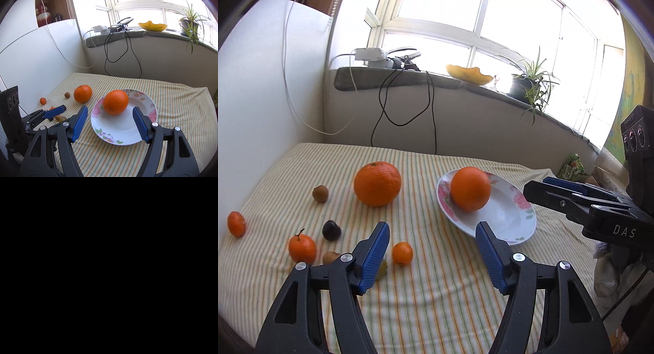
I'd like to know the distance between the brown kiwi @ (320,193) and the dark plum @ (331,230). Measure in cm. A rough figure will do.
Answer:
I'd say 7 cm.
Is the gap between the camera and the dark plum @ (331,230) smaller than 40 cm? Write 1 for yes and 0 for no.
Answer:
1
Range to the brown kiwi @ (320,193), in cm? A rough figure will do.
Answer:
Depth: 21 cm.
Tell me: the spot at (400,168) or the spot at (472,98), which is nearer the camera?
Answer:
The spot at (400,168) sits closer.
